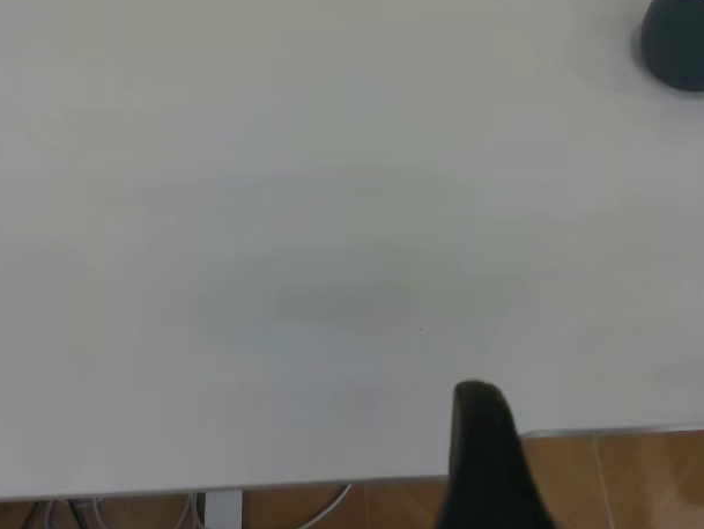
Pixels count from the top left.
Query: Distance from camera to the point at column 36, row 452: does it exceed 0.31 m? (yes/no)
Result: Yes
Query: What depth would a depth sensor at the camera report for the point at column 358, row 132? Answer in a sentence.
Result: The z-distance from the camera to the point at column 358, row 132 is 0.526 m.
Query: How far is the point at column 410, row 27 from me, looking through this camera? Answer in a sentence.
Result: Measured from the camera, the point at column 410, row 27 is 0.569 m away.
Query: What is the direct line distance between the point at column 410, row 27 and the point at column 186, row 296? Answer in a sentence.
Result: The actual distance between the point at column 410, row 27 and the point at column 186, row 296 is close to 0.281 m.
Query: Judge whether the point at column 376, row 375 lies more than 0.2 m away from the camera. (yes/no)
Result: Yes
Query: Report the depth value at the point at column 186, row 296. Answer in a sentence.
Result: As far as I can tell, the point at column 186, row 296 is 0.468 m from the camera.
Query: What's the spatial distance between the point at column 524, row 236 and the point at column 376, row 375? Answer in a sentence.
Result: The distance from the point at column 524, row 236 to the point at column 376, row 375 is 0.145 m.
Query: Tell me how far into the scene the point at column 524, row 236 sits, measured from the camera. Answer in a sentence.
Result: From where the picture was taken, the point at column 524, row 236 is about 0.494 m away.
